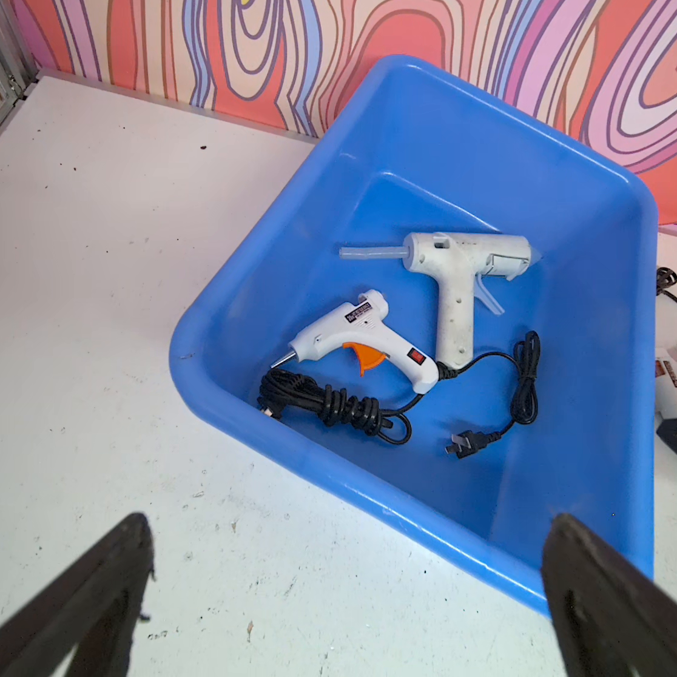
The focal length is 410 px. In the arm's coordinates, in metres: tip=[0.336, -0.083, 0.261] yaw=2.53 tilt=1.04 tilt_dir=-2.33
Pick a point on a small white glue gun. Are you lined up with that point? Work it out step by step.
Small white glue gun: at (353, 326)
Where the gripper would land if it went straight down: (269, 562)
Offset right in the picture: about 0.058 m
Offset up in the picture: about 0.176 m
Picture right, in the arm's axes = (cos(yaw), sin(yaw)) = (cos(2.53), sin(2.53)) = (-0.819, 0.574)
Picture up, in the arm's axes = (-sin(yaw), cos(yaw)) = (-0.574, -0.819)
Move = offset right * picture right + offset up * picture up = 0.058 * (-0.819, 0.574) + 0.176 * (-0.574, -0.819) = (-0.149, -0.111) m
Target = tip + move = (0.336, -0.083) + (-0.149, -0.111) = (0.187, -0.194) m
Distance to move = sqrt((-0.149)^2 + (-0.111)^2) = 0.186 m
Lined up (within 0.02 m)? 0.186 >= 0.02, so no
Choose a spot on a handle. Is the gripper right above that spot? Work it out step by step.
Handle: at (455, 291)
Where the gripper would land if it went straight down: (269, 562)
Offset right in the picture: about 0.165 m
Offset up in the picture: about 0.226 m
Picture right, in the arm's axes = (cos(yaw), sin(yaw)) = (cos(2.53), sin(2.53)) = (-0.819, 0.574)
Picture up, in the arm's axes = (-sin(yaw), cos(yaw)) = (-0.574, -0.819)
Move = offset right * picture right + offset up * picture up = 0.165 * (-0.819, 0.574) + 0.226 * (-0.574, -0.819) = (-0.265, -0.090) m
Target = tip + move = (0.336, -0.083) + (-0.265, -0.090) = (0.071, -0.173) m
Distance to move = sqrt((-0.265)^2 + (-0.090)^2) = 0.280 m
Lined up (within 0.02 m)? 0.280 >= 0.02, so no
